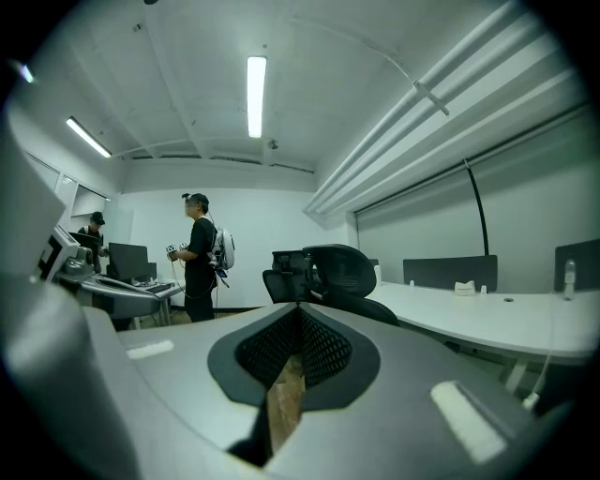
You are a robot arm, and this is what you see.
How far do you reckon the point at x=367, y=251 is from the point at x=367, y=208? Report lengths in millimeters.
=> 662 mm
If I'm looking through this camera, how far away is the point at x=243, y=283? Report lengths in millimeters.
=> 2467 mm
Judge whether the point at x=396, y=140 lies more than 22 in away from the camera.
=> yes
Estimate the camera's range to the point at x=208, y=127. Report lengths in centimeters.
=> 197.0 cm
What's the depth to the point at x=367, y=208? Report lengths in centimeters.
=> 202.9 cm
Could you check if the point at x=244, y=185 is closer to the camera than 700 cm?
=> yes
